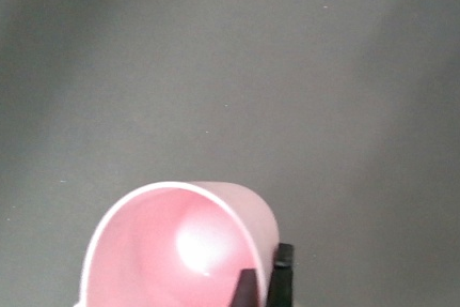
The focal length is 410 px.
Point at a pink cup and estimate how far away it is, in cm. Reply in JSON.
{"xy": [168, 254], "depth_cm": 20.9}
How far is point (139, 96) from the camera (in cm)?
50.2
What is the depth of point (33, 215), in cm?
55.8
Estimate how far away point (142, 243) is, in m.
0.193
